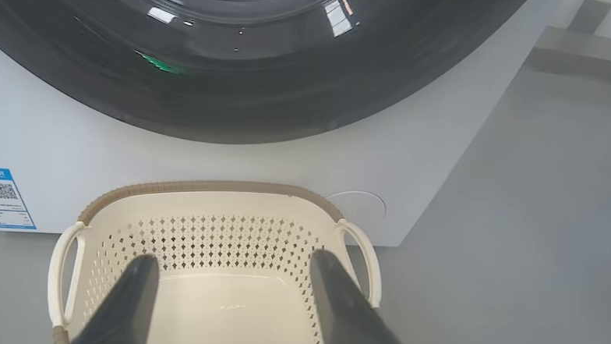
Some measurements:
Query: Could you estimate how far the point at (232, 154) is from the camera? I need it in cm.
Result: 40.8 centimetres
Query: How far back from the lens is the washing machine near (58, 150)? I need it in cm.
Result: 36.3 centimetres
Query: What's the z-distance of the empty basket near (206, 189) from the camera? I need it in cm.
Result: 42.2 centimetres
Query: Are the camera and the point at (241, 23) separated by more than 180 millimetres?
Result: Yes
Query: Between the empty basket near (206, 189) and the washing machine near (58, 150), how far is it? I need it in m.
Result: 0.162 metres
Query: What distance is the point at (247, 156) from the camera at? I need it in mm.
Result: 413 millimetres
